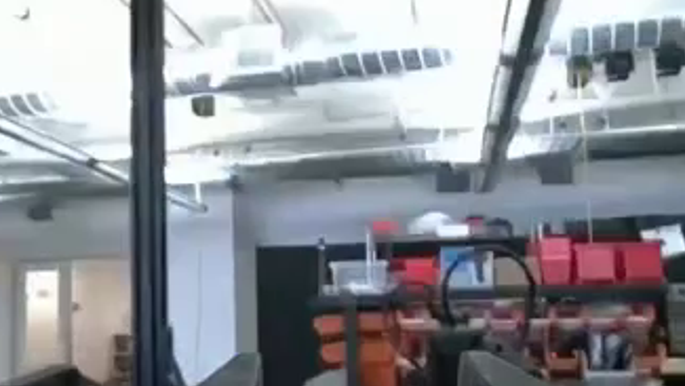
Q: I'm trying to figure out if point (570, 256) or point (45, 5) is closer to the camera. Which?
A) point (45, 5) B) point (570, 256)
A: B
Q: Check: point (445, 171) nearer than 30ft to camera?
A) Yes B) No
A: A
Q: How far is point (580, 363) to point (45, 5)?
A) 42.2ft B) 20.3ft C) 4.7ft D) 9.8ft
A: D
